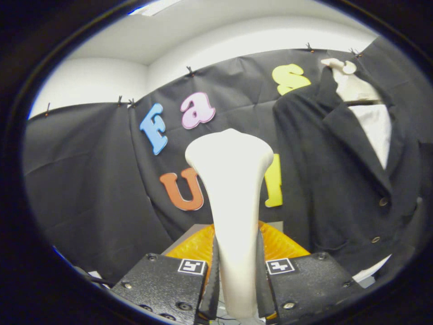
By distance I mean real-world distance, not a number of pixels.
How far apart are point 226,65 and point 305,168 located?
773mm

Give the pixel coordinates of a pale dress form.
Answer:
[353,83]

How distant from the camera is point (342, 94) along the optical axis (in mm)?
175

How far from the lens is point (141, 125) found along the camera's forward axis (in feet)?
2.771

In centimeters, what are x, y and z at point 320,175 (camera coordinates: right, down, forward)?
(17.2, 2.4, 19.5)

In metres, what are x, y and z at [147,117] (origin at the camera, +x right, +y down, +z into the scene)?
(-0.460, -0.327, 0.823)

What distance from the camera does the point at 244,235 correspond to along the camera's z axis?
9.8cm

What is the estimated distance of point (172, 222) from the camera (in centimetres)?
88.9

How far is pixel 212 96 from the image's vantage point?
0.680 meters

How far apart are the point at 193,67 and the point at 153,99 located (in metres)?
0.343

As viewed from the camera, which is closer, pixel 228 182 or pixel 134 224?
pixel 228 182

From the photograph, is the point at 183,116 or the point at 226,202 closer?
the point at 226,202

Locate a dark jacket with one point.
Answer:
(334,180)

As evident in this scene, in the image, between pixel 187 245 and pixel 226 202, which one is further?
pixel 226 202

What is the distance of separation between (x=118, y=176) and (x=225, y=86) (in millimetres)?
836

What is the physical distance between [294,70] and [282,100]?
59.3 cm

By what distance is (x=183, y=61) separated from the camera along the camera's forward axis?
2.375ft

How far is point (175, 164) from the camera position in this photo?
2.618 feet

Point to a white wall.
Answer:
(95,79)

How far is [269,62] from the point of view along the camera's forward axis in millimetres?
579
